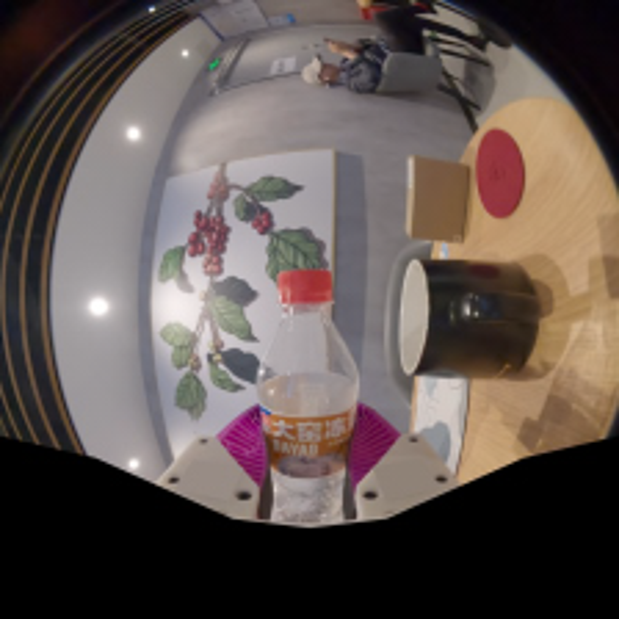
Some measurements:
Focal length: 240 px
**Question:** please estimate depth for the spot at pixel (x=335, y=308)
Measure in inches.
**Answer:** 47.5 inches

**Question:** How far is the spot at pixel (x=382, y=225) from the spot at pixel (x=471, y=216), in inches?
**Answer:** 38.2 inches

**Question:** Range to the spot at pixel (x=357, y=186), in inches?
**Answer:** 45.7 inches

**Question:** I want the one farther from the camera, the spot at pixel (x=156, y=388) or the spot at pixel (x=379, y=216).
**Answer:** The spot at pixel (x=156, y=388)

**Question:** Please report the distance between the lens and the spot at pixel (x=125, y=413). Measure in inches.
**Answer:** 50.2 inches

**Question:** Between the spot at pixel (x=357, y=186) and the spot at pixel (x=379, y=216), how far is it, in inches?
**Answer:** 8.2 inches

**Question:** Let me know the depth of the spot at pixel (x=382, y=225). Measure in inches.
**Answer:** 45.2 inches

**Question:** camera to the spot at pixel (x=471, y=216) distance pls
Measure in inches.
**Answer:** 9.5 inches

